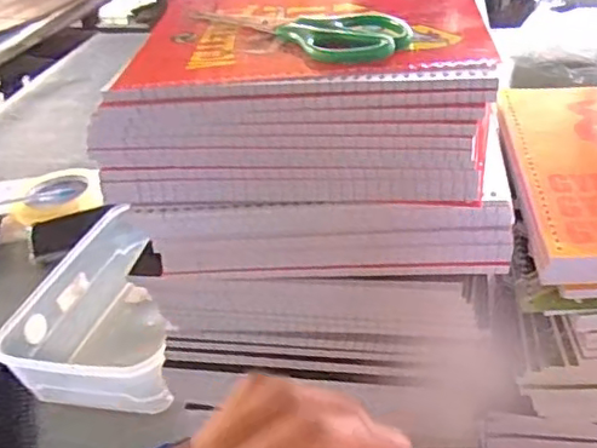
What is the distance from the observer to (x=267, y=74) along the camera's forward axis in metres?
0.360

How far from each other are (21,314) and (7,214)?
312 mm

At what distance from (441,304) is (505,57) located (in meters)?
0.871

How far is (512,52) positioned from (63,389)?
2.859 ft

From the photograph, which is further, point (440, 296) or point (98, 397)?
point (98, 397)

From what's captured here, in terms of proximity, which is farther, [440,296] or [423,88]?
[440,296]

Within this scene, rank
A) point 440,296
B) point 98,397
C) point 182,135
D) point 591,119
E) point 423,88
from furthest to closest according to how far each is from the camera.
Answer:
point 98,397 > point 591,119 > point 440,296 > point 182,135 > point 423,88

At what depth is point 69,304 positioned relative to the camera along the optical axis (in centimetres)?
73.4

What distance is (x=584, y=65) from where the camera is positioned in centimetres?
106.1

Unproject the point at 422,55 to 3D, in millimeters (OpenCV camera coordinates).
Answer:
(65, -89, 352)

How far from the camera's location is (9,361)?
665 mm

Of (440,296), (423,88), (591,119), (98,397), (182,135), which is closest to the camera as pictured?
(423,88)

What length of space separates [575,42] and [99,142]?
981 millimetres

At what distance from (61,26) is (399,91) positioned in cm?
221.9

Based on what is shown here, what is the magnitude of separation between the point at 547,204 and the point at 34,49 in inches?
86.07

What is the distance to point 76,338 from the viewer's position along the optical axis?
74.0cm

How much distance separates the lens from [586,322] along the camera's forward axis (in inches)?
13.93

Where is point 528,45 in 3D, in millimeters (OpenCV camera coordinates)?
(400, -310, 1144)

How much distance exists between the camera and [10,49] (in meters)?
2.110

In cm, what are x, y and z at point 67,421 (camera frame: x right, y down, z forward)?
(-21.6, 18.7, 72.8)

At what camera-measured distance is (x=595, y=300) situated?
34.7 centimetres

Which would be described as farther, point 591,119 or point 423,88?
point 591,119

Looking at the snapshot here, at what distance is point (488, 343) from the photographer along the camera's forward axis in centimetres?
41.4
